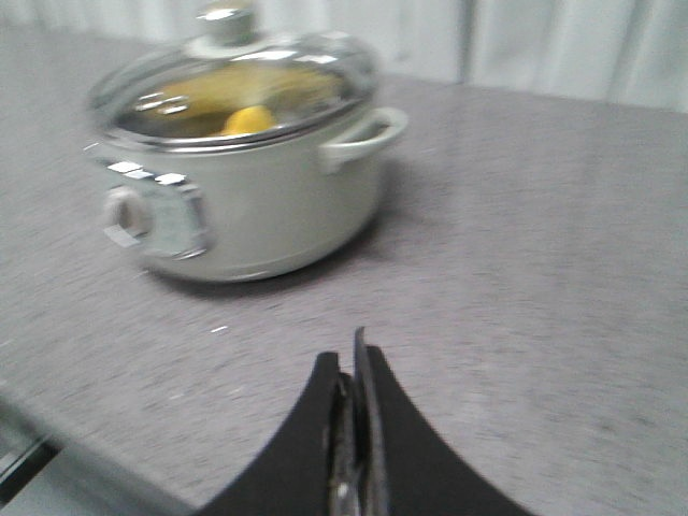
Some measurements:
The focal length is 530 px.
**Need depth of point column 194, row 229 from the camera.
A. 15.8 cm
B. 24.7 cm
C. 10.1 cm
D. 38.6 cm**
D

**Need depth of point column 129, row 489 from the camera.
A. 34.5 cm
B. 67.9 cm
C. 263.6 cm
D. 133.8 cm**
A

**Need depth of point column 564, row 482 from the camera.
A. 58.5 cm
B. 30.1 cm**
B

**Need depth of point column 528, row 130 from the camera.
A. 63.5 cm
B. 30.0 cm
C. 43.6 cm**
A

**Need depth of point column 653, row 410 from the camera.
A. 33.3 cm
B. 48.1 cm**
A

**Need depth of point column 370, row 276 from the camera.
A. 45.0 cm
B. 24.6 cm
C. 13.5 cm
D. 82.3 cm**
A

